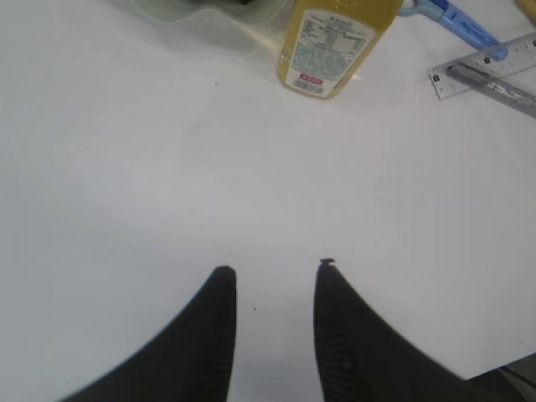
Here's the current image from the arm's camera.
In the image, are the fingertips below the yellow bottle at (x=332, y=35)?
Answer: Yes.
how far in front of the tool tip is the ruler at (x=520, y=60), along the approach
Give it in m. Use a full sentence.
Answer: The remaining forward travel before the fingers are even with the ruler at (x=520, y=60) is 0.289 m.
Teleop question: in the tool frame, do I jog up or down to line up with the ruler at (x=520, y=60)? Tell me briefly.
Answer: Move the gripper up.
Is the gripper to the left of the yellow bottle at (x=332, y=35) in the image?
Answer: yes
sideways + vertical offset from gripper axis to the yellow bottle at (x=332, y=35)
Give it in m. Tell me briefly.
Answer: It's 0.035 m right and 0.069 m up.
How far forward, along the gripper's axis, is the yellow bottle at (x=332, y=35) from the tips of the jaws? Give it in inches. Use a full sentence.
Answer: To be level with the yellow bottle at (x=332, y=35), the gripper must still advance 6.3 in.
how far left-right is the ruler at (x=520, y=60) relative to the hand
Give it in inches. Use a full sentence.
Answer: The TCP must translate sideways to align with the ruler at (x=520, y=60), by 8.7 in right.
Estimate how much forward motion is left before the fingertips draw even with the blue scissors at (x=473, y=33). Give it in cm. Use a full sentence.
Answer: The approach depth from the fingertips to the blue scissors at (x=473, y=33) is about 28.9 cm.
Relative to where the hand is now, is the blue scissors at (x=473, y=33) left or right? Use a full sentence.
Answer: Compared with the jaws, the blue scissors at (x=473, y=33) is off to the right.
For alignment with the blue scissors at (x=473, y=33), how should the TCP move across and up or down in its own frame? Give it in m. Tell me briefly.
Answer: You'd move 0.176 m right and 0.068 m up.
